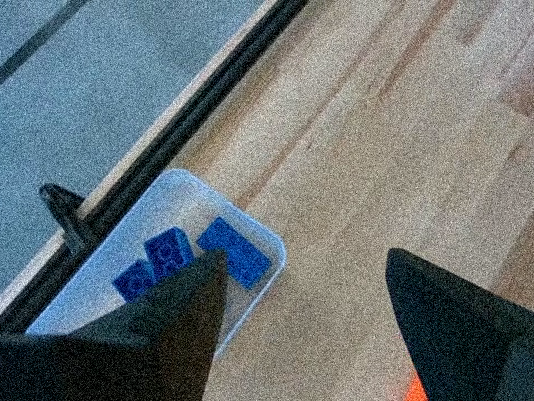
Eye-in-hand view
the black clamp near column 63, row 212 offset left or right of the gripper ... left by 8.2 inches
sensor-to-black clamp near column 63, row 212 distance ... 12.8 inches
